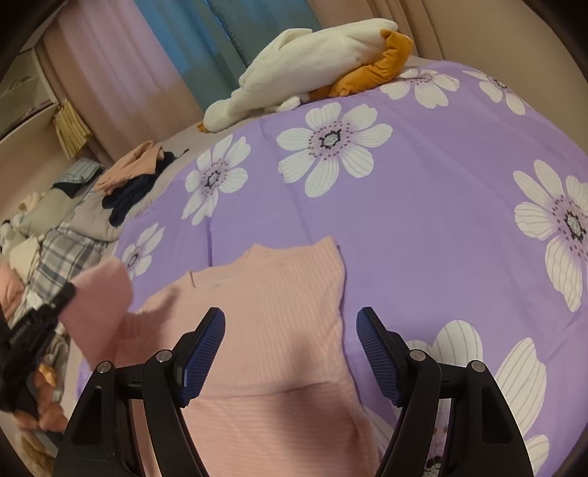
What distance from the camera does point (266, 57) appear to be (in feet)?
1.358

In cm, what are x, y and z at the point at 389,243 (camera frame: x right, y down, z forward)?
(10.7, -1.0, 23.7)

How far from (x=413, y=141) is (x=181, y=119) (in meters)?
1.348

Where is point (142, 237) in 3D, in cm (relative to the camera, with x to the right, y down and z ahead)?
(-45.1, -4.3, 57.3)

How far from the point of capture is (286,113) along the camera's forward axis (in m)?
0.487

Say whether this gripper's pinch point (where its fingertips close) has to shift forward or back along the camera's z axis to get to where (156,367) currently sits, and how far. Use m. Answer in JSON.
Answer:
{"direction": "back", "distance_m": 0.066}

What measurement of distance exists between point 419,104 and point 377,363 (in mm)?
504

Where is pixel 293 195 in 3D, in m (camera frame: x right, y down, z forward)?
(0.000, -0.094, 0.364)

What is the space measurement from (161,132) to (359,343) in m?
1.554

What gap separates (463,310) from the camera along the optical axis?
0.513 feet

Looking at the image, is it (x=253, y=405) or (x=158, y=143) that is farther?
(x=158, y=143)

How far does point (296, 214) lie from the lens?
0.334m

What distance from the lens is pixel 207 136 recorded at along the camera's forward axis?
78.0 centimetres

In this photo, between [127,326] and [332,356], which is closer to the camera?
[332,356]

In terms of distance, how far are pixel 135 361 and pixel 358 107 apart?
64.1 centimetres

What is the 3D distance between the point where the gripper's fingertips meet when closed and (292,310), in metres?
0.098

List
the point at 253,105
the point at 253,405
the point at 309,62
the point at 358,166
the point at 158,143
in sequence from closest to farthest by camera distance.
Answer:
the point at 253,405
the point at 358,166
the point at 309,62
the point at 253,105
the point at 158,143

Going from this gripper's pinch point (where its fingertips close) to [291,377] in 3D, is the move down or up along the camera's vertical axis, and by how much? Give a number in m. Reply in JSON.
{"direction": "down", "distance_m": 0.071}

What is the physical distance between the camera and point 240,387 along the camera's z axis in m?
0.186

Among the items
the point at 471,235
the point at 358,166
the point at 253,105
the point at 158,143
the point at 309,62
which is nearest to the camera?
the point at 471,235

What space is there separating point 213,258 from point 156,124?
4.332 feet

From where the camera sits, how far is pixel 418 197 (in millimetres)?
251

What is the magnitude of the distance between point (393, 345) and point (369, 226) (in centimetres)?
20.3

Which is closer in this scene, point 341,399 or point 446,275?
point 341,399

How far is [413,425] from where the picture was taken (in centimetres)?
4.2

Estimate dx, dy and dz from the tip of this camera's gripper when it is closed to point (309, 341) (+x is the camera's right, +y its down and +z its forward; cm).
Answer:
(1.3, 4.4, 6.4)

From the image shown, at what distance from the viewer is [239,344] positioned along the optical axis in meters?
0.221
